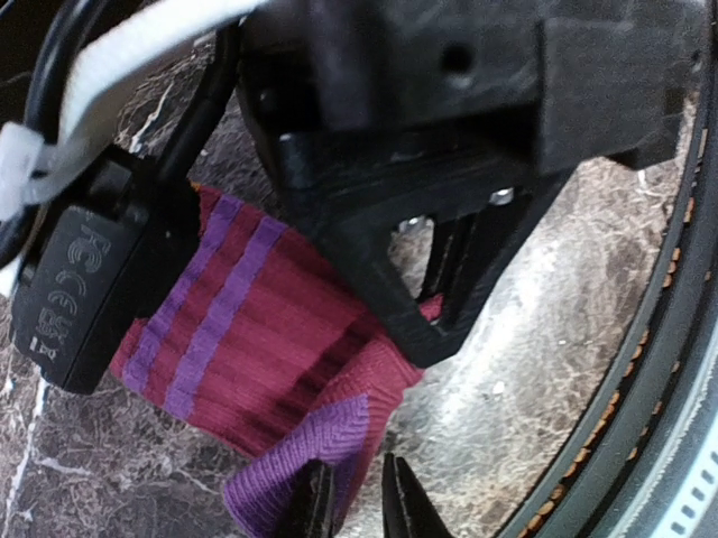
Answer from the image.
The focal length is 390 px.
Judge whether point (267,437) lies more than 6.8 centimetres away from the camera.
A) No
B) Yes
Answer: B) Yes
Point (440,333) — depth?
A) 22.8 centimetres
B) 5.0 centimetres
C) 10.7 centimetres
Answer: C) 10.7 centimetres
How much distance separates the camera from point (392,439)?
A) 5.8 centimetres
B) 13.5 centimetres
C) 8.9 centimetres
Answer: B) 13.5 centimetres
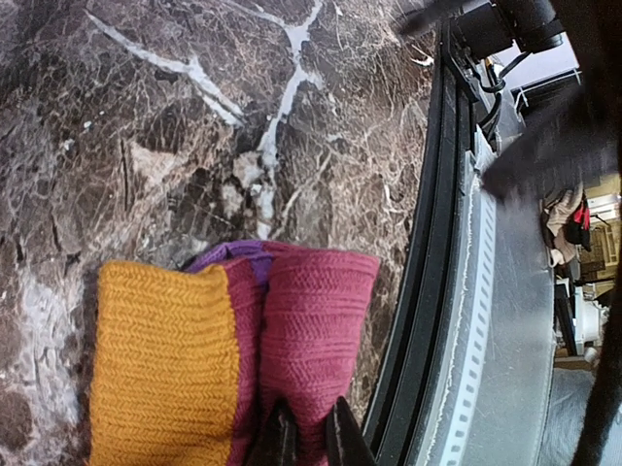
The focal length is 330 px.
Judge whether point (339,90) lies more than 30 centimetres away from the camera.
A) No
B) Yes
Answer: A) No
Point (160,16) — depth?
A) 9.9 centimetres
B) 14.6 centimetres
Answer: A) 9.9 centimetres
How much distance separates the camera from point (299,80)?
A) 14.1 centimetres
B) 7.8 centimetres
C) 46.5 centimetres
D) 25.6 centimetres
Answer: A) 14.1 centimetres
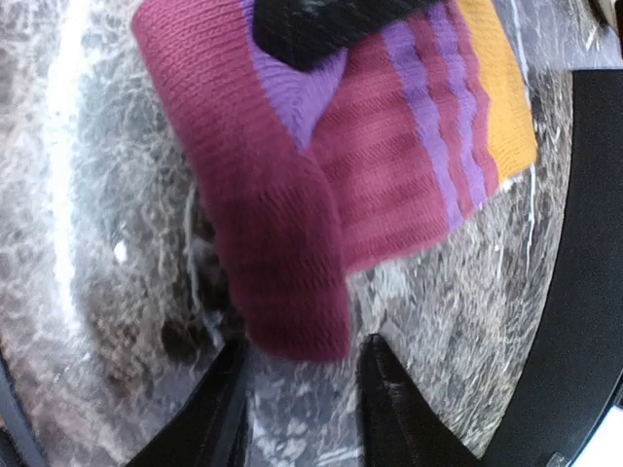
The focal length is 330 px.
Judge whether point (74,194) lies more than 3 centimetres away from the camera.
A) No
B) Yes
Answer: B) Yes
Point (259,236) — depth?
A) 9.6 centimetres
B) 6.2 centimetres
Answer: B) 6.2 centimetres
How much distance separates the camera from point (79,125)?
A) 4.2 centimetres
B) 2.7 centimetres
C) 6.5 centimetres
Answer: C) 6.5 centimetres
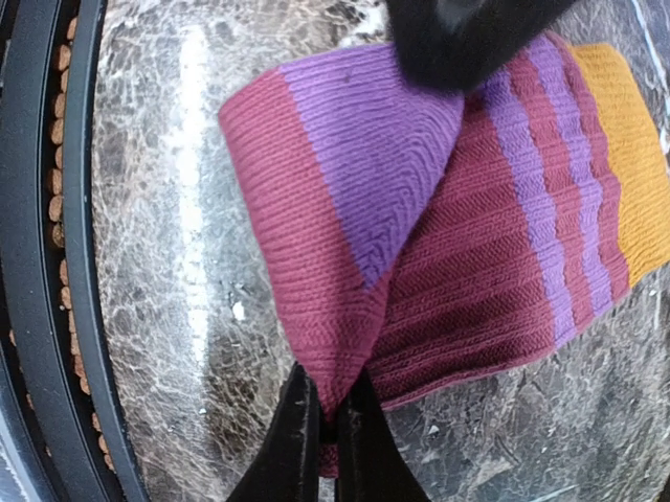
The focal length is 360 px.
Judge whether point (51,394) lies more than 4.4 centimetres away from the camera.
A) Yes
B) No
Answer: A) Yes
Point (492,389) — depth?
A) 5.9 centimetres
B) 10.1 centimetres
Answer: B) 10.1 centimetres
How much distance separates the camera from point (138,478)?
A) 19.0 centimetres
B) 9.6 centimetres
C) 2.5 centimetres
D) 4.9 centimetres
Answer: B) 9.6 centimetres
